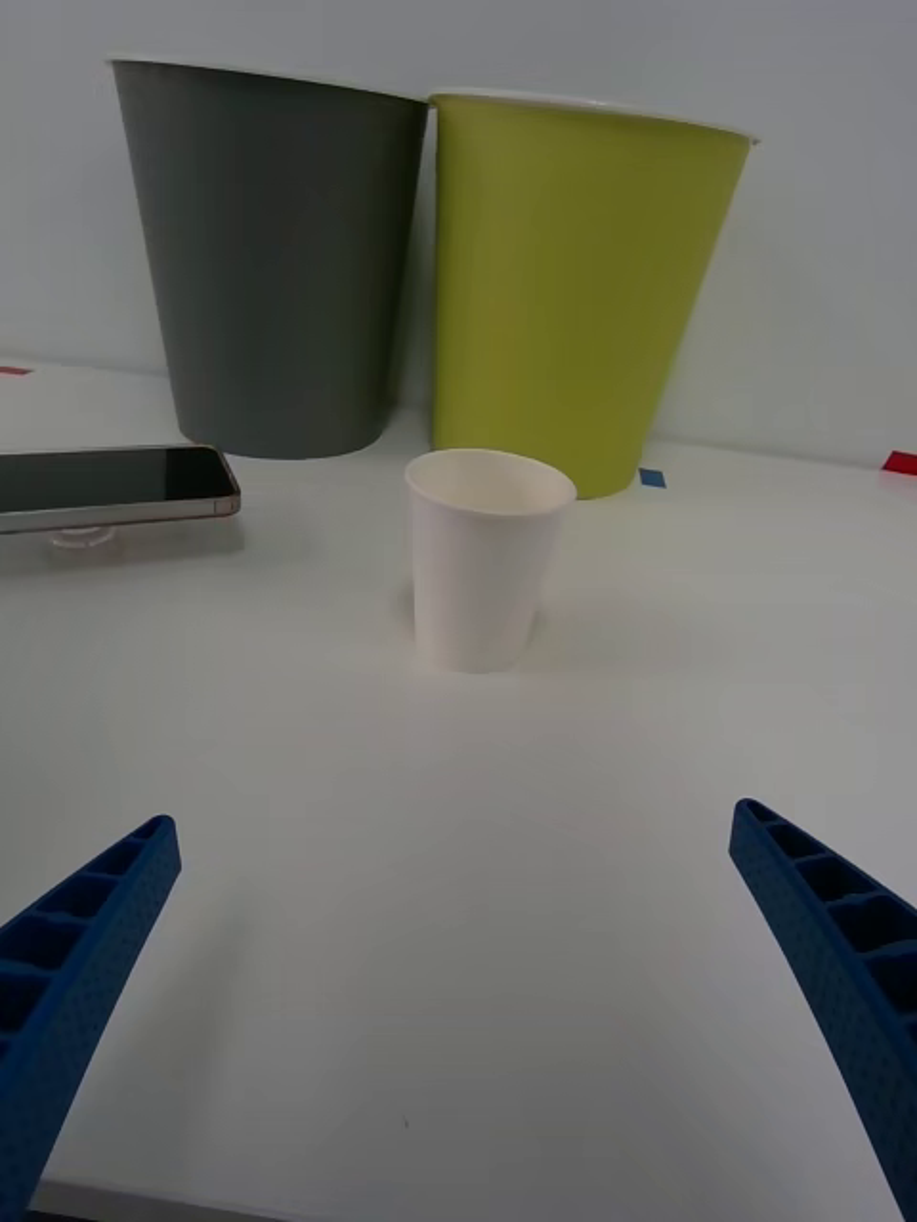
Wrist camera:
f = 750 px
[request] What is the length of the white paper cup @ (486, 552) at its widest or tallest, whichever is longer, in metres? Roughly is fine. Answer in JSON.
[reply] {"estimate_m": 0.10}
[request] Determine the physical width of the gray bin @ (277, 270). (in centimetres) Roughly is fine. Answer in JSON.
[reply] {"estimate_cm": 17}
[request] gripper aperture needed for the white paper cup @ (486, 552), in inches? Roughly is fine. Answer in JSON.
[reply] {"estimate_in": 2}
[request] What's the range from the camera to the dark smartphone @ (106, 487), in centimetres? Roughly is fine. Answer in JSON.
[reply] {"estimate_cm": 37}
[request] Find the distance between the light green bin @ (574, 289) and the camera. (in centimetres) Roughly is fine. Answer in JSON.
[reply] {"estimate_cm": 44}
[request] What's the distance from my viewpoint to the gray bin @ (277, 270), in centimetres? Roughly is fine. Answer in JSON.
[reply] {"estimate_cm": 46}
